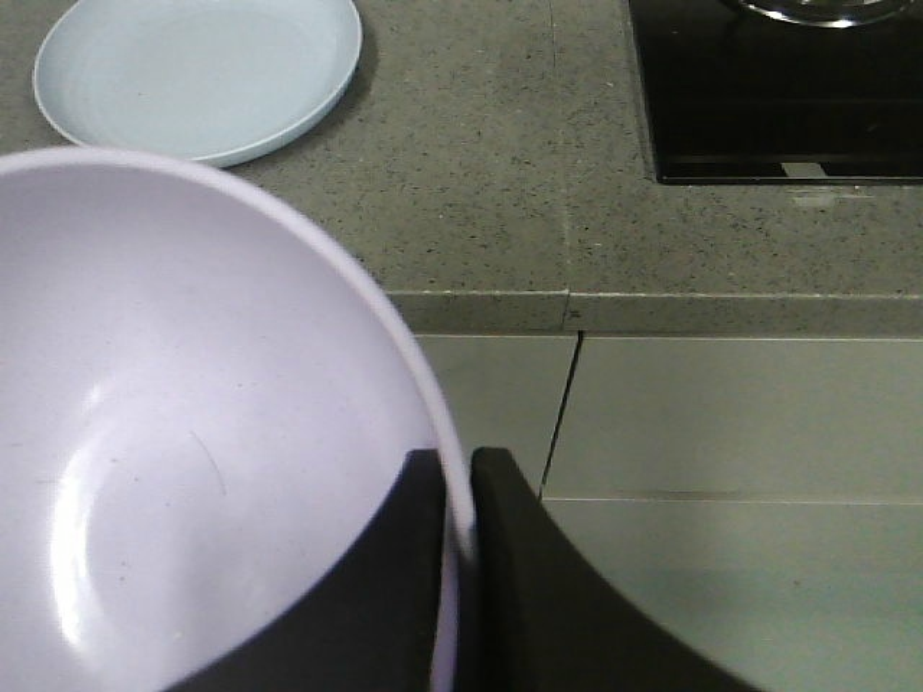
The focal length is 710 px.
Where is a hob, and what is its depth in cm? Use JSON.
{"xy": [779, 87], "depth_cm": 50.0}
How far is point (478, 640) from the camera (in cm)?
9.8
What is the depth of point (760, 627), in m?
1.039
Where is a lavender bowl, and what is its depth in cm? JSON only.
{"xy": [189, 434], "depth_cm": 15.9}
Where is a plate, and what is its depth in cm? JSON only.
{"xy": [196, 74], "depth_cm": 51.1}
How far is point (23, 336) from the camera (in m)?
0.151
